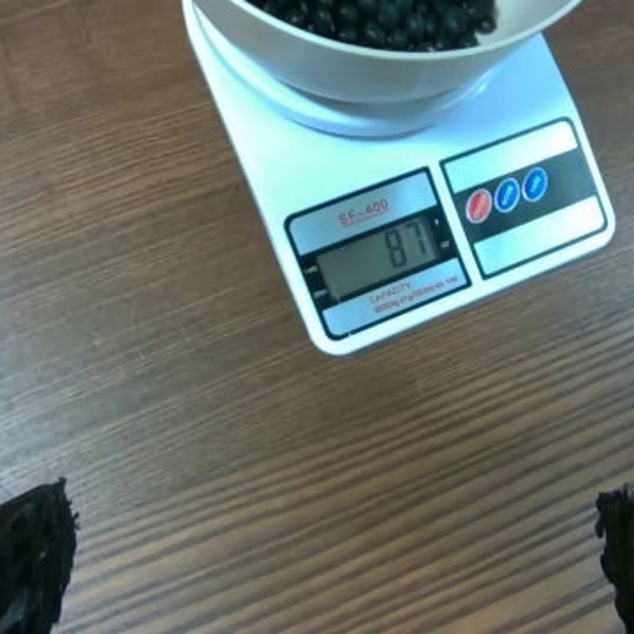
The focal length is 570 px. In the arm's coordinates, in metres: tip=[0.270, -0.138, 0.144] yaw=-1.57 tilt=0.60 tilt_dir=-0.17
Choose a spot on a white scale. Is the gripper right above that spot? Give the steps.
White scale: at (527, 238)
Spot straight below the gripper: (308, 444)
Gap right in the picture ~ 0.095 m
Gap up in the picture ~ 0.091 m
Picture right, in the arm's axes = (cos(yaw), sin(yaw)) = (cos(-1.57), sin(-1.57)) = (0.001, -1.000)
Picture up, in the arm's axes = (-sin(yaw), cos(yaw)) = (1.000, 0.001)
Move = gap right * picture right + gap up * picture up = 0.095 * (0.001, -1.000) + 0.091 * (1.000, 0.001) = (0.091, -0.095) m
Target = tip + move = (0.270, -0.138) + (0.091, -0.095) = (0.361, -0.233) m
Length of the move = sqrt(0.091**2 + (-0.095)**2) = 0.132 m
Lined up (within 0.02 m)? 0.132 >= 0.02, so no
